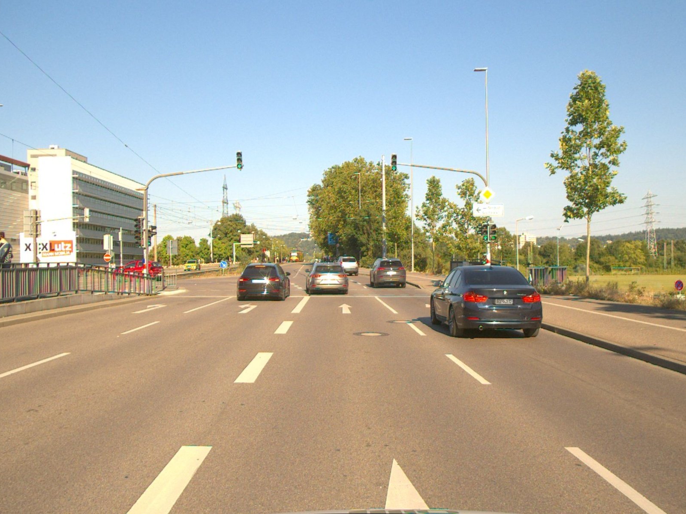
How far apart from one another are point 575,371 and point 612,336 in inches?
140

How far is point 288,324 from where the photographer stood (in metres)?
16.9

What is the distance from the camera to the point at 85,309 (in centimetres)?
2099

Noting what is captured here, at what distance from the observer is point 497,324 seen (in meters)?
12.8

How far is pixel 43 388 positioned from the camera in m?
8.59

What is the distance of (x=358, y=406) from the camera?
7304 millimetres

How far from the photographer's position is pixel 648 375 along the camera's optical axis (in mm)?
9513

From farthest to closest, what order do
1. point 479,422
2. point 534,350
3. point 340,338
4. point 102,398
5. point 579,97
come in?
point 579,97 > point 340,338 > point 534,350 > point 102,398 > point 479,422

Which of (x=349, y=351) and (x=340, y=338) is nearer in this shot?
(x=349, y=351)

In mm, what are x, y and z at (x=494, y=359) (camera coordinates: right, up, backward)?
(2437, -1564, -11015)

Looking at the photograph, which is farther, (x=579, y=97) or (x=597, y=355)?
(x=579, y=97)

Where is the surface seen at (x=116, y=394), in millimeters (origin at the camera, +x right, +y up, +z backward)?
(-2599, -1504, -8057)

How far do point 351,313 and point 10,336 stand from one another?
939 centimetres

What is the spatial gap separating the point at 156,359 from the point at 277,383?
119 inches

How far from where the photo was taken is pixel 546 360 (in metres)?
10.8

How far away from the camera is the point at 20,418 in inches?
272

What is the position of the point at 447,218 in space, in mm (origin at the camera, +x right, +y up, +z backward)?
(9532, 3366, -62849)

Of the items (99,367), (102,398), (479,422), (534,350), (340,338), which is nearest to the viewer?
(479,422)

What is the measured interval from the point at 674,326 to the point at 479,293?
4431 mm

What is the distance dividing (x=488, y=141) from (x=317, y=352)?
1250 inches

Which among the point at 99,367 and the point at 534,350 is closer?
the point at 99,367

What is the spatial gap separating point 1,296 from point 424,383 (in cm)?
1236

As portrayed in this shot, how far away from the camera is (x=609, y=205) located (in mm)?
28244
